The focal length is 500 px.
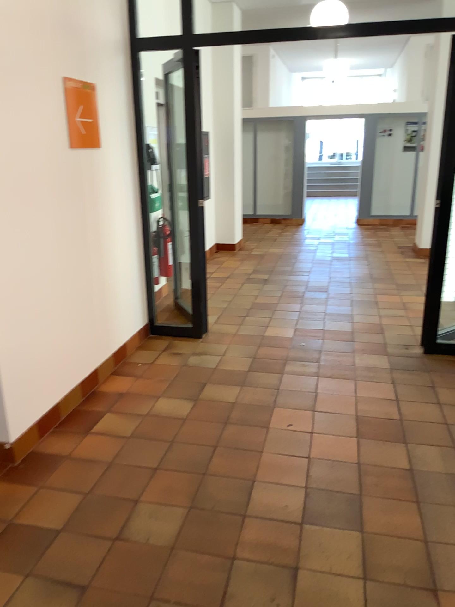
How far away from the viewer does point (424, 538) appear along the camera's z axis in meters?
2.08

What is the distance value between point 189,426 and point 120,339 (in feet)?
4.37

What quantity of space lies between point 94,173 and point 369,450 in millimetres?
2471

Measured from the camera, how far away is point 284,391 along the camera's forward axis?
11.2ft

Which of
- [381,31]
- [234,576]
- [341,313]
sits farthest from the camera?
[341,313]

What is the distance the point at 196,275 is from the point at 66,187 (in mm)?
1476

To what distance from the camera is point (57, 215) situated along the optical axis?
9.77ft

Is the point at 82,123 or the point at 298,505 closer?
the point at 298,505

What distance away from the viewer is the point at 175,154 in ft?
15.6

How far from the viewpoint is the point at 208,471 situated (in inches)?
100

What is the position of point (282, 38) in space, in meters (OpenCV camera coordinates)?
(0.39, -1.83, 3.56)

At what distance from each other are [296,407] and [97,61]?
264 centimetres

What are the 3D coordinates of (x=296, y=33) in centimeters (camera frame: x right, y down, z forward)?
(49, -185, 354)

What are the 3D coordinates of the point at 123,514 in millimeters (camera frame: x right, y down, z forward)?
(-463, 976, 2254)

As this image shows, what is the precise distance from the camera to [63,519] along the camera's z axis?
223 cm

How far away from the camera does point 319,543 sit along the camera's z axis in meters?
2.07

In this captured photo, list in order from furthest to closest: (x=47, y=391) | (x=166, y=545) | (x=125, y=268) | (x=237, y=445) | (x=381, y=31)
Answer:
(x=125, y=268) > (x=381, y=31) > (x=47, y=391) > (x=237, y=445) > (x=166, y=545)

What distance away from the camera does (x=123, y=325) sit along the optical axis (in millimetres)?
4094

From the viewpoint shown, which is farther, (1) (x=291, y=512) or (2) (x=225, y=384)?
(2) (x=225, y=384)

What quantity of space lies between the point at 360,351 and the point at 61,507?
101 inches

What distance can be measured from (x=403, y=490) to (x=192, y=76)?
319 centimetres

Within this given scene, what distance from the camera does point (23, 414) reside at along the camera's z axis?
273cm

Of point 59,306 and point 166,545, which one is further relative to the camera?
point 59,306
